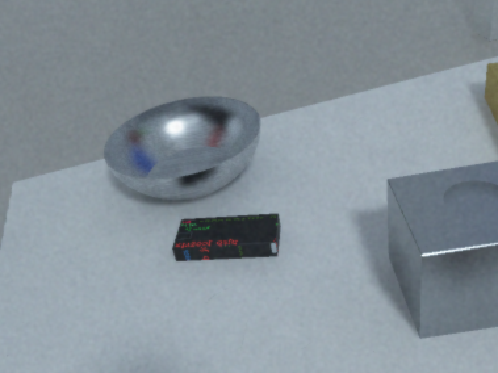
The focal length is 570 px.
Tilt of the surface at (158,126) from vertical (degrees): 29
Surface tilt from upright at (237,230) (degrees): 90
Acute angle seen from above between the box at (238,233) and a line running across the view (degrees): 6
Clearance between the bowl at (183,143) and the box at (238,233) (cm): 2.0
